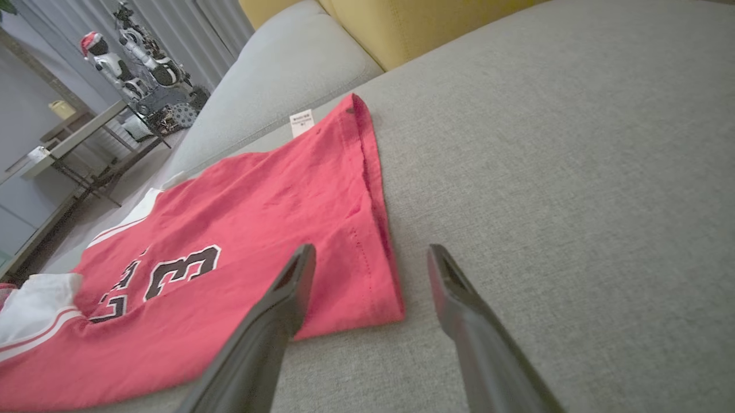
pixel [219, 36] camera distance: 295.3 cm.
pixel [679, 168] z-depth: 14.2 cm.
depth at pixel [97, 81]: 291.6 cm.
distance camera to pixel [580, 264]: 13.5 cm.
proximity winner pixel [545, 80] vs pixel [132, 50]: Pixel [545, 80].
pixel [651, 71] camera depth: 19.0 cm.
